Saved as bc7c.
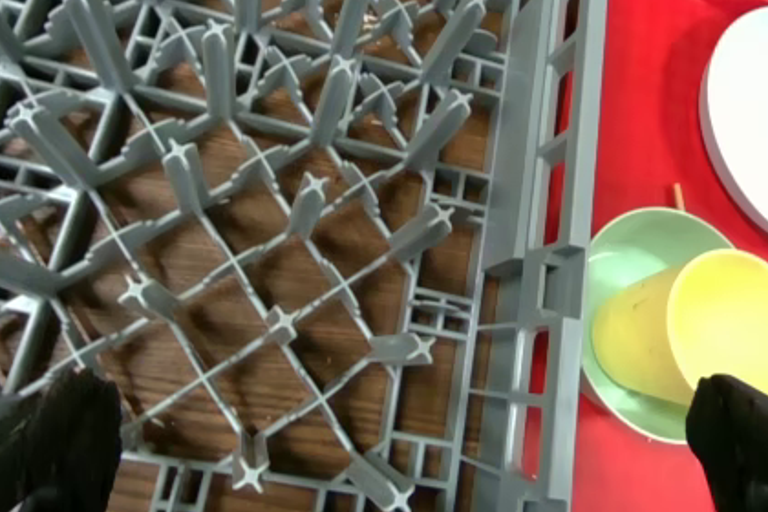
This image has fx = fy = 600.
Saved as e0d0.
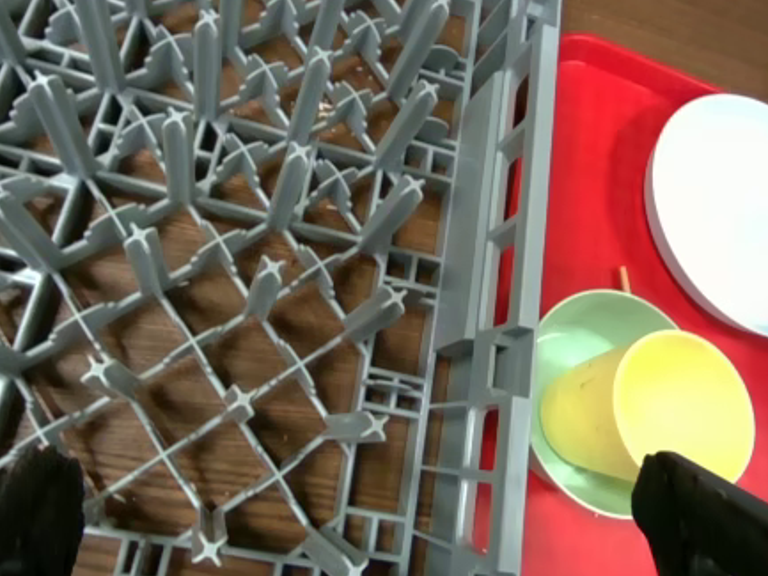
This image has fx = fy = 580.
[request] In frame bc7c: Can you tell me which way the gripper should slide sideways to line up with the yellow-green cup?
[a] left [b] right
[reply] b
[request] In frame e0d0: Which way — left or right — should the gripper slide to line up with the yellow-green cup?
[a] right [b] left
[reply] a
